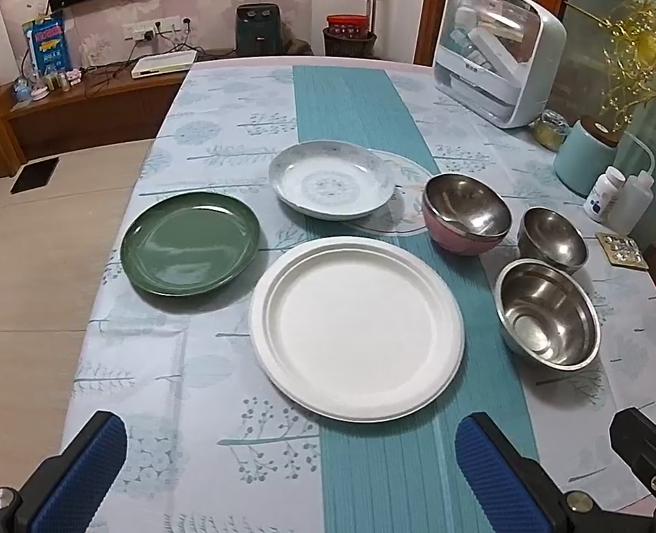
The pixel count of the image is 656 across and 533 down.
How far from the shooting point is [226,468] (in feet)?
1.00

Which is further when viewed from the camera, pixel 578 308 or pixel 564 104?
pixel 564 104

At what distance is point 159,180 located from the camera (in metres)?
0.56

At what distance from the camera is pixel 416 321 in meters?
0.42

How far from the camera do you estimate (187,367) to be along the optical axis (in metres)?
0.37

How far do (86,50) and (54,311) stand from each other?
1.62 meters

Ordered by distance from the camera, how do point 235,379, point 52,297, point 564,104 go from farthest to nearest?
point 52,297, point 564,104, point 235,379

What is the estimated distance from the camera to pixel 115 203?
5.245 ft

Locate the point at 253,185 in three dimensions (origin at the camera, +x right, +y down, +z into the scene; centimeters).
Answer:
(-10.7, -11.9, 55.6)

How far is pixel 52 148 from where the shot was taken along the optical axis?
1.82m

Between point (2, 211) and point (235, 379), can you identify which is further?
point (2, 211)

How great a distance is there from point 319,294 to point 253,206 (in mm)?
169

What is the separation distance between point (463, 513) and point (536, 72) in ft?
2.51

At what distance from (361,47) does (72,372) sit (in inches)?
72.06

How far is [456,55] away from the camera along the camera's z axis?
0.74 metres

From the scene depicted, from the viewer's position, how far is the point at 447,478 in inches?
12.39

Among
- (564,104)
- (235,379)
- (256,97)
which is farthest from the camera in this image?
(564,104)

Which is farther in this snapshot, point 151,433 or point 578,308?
point 578,308

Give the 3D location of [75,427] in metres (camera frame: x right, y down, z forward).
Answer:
(-0.249, 0.157, 0.307)

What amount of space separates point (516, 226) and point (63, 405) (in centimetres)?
131.5

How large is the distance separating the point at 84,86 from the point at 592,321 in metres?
2.33

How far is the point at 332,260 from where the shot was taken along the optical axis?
464mm

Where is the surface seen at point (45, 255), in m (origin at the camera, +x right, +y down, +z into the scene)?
(-1.205, -0.076, 1.377)
